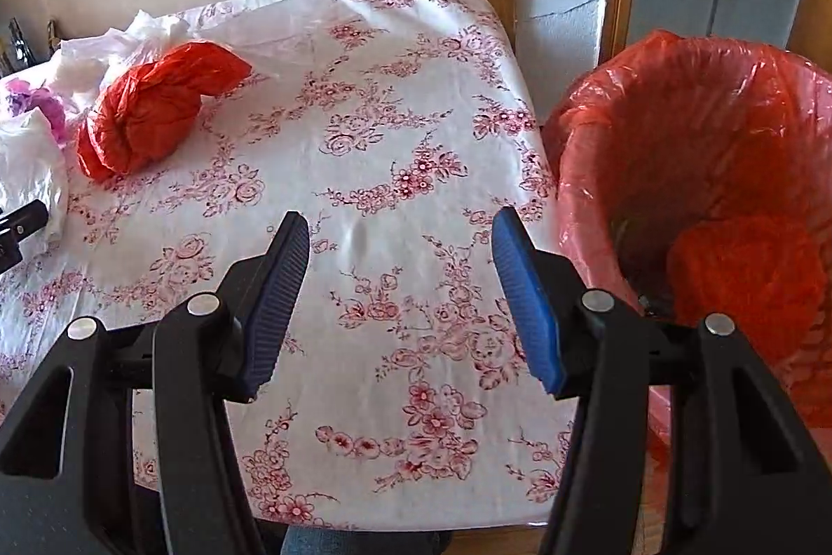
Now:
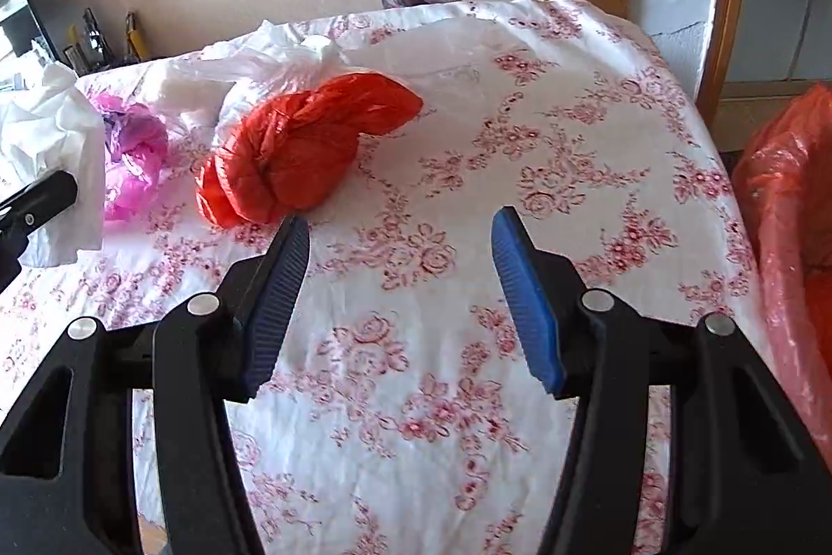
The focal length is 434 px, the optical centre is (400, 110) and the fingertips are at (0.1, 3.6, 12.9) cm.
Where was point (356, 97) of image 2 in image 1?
[192, 62]
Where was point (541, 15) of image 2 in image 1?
out of view
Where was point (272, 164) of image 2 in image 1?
[126, 120]
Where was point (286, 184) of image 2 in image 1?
[137, 136]
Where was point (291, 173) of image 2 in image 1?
[141, 127]
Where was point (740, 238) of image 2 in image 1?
[537, 167]
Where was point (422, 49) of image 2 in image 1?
[264, 25]
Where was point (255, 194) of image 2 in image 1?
[115, 146]
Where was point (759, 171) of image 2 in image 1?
[568, 108]
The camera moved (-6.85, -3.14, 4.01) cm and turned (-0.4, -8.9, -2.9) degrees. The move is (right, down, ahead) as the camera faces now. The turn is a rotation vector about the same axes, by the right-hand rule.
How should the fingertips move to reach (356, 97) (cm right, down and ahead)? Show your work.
In image 1: (192, 62)
Lens distortion: too large to triangulate
Depth ~ 23.7 cm
Right of the camera = (x - centre x) * depth / focal length = (356 - 400) * 23.7 / 434 = -2.4 cm
Down from the camera = (y - centre y) * depth / focal length = (97 - 110) * 23.7 / 434 = -0.7 cm
From the fingertips = (right, down, depth) - fingertips = (-2.4, -0.7, 23.7) - (0.1, 3.6, 12.9) = (-2.5, -4.3, 10.8) cm
Between the fingers? no
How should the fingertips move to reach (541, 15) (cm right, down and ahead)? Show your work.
In image 1: out of view, so can't triangulate
Depth ~ 32.5 cm
Right of the camera ~ 11.1 cm
Down from the camera ~ -7.5 cm
From the fingertips = (right, down, depth) - fingertips = (11.1, -7.5, 32.5) - (0.1, 3.6, 12.9) = (11.0, -11.1, 19.6) cm
Between the fingers? no
